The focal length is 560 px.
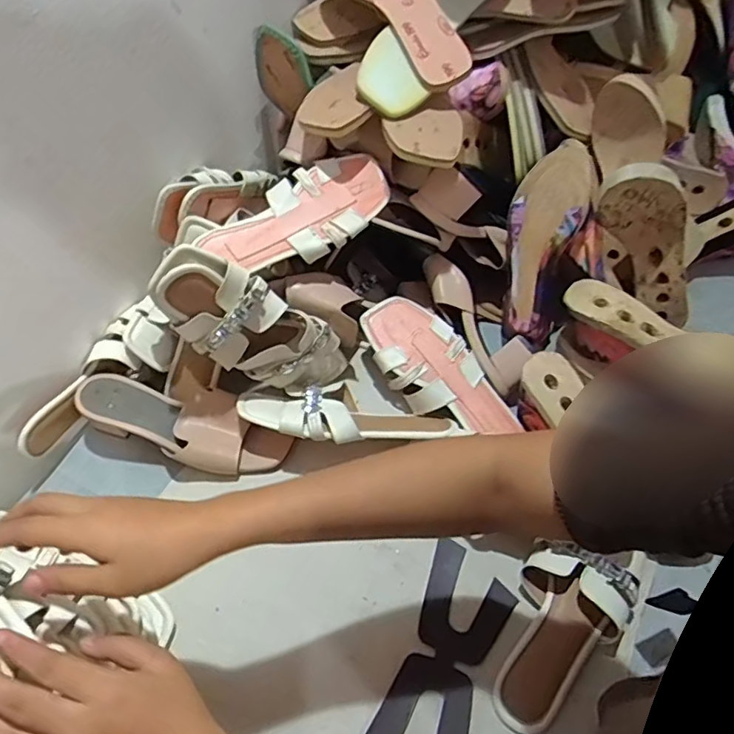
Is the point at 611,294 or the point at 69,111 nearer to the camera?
the point at 69,111

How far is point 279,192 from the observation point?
0.607 meters

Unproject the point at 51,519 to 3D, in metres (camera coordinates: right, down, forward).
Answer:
(-0.197, 0.095, 0.353)

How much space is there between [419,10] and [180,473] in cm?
56.9

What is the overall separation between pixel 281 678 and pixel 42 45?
58.4 cm

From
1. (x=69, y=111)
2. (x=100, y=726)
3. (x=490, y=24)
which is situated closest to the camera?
(x=100, y=726)

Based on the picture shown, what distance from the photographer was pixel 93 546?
34.4 centimetres

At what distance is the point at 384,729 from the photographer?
0.507m

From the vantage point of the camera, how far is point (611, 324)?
2.025 feet

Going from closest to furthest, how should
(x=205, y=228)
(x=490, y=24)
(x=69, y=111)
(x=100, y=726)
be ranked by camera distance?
(x=100, y=726), (x=69, y=111), (x=205, y=228), (x=490, y=24)

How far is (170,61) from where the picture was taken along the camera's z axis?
1.871ft

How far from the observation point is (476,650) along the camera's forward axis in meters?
0.535

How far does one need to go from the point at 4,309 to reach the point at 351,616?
0.443 m

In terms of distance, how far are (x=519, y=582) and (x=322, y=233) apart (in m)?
0.414

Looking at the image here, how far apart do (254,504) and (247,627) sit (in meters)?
0.257

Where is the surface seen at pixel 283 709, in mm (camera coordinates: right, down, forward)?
(-76, 314, 517)

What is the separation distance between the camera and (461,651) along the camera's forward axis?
0.536 m

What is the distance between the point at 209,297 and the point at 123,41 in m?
0.240

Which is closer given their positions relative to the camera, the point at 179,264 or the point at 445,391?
the point at 179,264

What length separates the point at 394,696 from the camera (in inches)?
20.48

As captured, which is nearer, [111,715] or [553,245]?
[111,715]

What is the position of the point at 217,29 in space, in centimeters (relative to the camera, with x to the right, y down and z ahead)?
(-16.1, -36.4, 60.7)

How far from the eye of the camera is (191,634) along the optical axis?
55.4 cm
